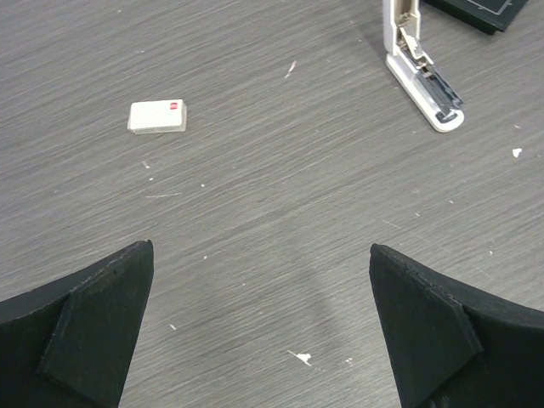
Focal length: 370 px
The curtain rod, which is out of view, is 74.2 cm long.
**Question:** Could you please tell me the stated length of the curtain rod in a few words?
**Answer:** 74.2 cm

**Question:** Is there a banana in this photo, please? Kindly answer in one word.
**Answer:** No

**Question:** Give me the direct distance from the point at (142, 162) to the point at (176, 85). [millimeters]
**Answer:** 96

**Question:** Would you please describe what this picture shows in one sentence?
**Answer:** A gripper's two dark fingers reach over a grey wood-grain surface with a small white box, an open white stapler and part of a black object on it.

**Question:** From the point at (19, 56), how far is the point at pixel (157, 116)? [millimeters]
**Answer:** 214

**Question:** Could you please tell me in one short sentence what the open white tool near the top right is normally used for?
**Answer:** It is normally used to fasten sheets of paper together.

